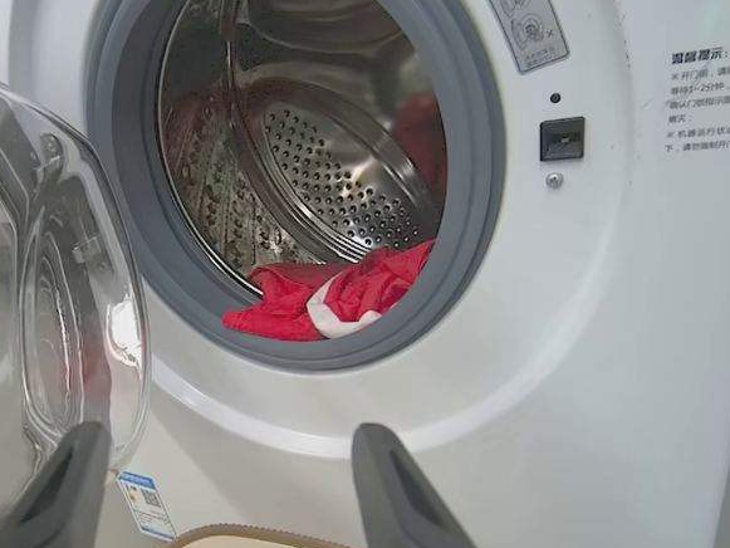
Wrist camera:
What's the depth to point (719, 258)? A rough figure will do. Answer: 33 cm
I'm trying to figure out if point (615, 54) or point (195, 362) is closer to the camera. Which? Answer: point (615, 54)
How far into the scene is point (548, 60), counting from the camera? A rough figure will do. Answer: 34 cm
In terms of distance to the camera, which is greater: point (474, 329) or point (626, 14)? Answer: point (474, 329)
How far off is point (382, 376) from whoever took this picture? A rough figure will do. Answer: 46 cm
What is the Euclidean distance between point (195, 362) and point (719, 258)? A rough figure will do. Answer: 38 cm
